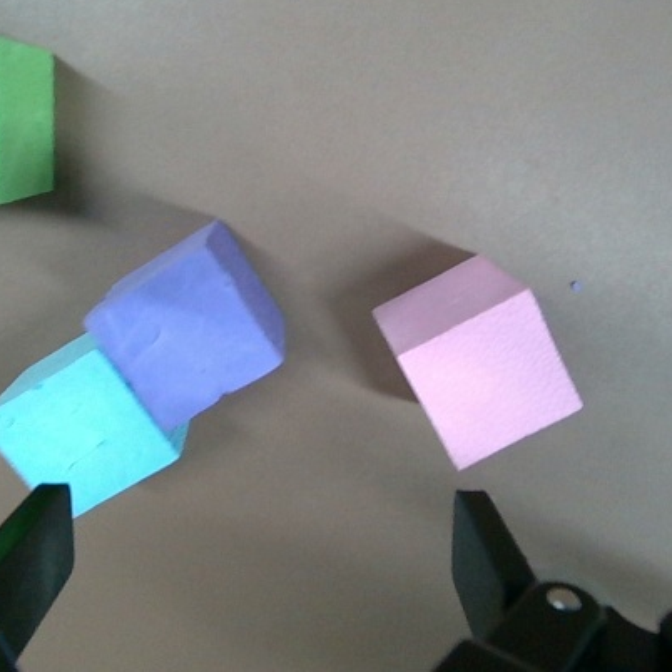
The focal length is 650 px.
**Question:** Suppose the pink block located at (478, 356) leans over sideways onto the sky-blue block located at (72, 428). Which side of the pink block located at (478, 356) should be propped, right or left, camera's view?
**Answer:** Left.

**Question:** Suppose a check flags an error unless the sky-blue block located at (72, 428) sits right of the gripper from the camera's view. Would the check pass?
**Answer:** No.

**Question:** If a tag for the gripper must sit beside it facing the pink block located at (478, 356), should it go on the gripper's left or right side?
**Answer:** Right.

